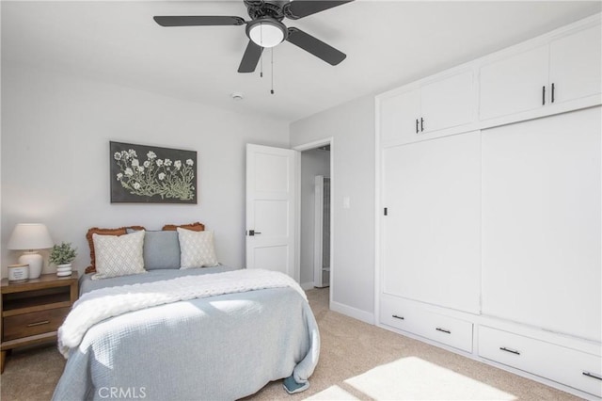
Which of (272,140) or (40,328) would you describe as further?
(272,140)

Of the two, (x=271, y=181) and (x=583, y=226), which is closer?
(x=583, y=226)

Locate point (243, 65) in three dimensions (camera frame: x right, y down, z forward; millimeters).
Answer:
(-411, -959, 2250)

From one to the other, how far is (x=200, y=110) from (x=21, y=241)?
217 centimetres

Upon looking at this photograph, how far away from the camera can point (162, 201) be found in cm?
348

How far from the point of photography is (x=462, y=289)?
2.66m

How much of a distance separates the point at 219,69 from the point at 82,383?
2.48m

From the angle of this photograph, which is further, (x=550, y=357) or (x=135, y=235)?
(x=135, y=235)

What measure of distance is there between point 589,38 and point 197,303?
9.87 feet

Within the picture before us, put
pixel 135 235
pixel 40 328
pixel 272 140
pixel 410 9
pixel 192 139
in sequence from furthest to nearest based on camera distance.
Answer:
pixel 272 140, pixel 192 139, pixel 135 235, pixel 40 328, pixel 410 9

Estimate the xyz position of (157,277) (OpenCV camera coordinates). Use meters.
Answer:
(-1.21, 0.65, 2.67)

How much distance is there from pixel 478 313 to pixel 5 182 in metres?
4.11

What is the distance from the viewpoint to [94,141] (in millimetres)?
3139

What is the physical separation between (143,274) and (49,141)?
4.98 feet

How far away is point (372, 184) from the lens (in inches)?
134

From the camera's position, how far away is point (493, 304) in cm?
248

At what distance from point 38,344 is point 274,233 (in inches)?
100

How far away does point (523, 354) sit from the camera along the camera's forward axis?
2279 mm

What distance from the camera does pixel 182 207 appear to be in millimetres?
3652

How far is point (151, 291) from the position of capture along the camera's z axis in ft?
6.66

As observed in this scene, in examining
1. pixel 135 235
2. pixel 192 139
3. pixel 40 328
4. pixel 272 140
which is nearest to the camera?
pixel 40 328

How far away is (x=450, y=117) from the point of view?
9.05 feet

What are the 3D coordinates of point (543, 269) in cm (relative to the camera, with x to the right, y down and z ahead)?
(172, 49, 224)
